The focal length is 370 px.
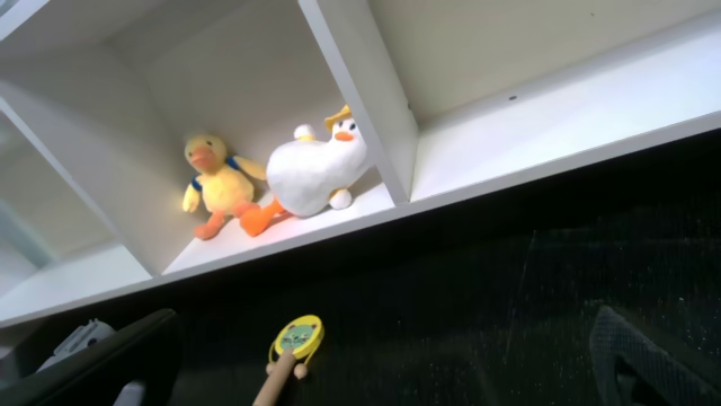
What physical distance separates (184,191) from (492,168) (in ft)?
1.293

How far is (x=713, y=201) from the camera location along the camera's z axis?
28.8 centimetres

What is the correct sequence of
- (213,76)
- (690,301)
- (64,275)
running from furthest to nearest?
(64,275)
(213,76)
(690,301)

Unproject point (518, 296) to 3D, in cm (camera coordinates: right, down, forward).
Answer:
(12.8, 7.1, 29.4)

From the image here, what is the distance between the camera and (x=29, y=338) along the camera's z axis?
2.347 feet

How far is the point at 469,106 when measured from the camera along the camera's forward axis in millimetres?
438

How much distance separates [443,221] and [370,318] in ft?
0.481

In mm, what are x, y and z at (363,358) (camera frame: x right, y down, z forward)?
(4, 128, 312)

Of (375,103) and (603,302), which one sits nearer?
(603,302)

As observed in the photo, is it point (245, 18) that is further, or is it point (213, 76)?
point (213, 76)

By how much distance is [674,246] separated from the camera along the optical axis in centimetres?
27.0

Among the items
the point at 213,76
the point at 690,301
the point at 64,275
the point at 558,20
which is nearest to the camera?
the point at 690,301

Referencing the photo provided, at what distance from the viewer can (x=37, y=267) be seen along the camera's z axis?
765 mm

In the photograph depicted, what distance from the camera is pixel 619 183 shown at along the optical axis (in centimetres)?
34.9

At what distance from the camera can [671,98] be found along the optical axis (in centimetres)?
27.1

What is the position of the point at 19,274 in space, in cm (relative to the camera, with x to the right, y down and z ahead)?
(-67.8, 13.6, 73.4)

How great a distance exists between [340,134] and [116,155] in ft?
0.913

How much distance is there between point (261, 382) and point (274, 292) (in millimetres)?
134

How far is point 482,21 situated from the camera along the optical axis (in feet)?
1.312

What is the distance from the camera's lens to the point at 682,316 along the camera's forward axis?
0.228 meters

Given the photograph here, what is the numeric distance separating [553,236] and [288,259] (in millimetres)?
332

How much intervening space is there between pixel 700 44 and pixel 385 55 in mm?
283

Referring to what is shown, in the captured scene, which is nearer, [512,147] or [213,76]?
[512,147]
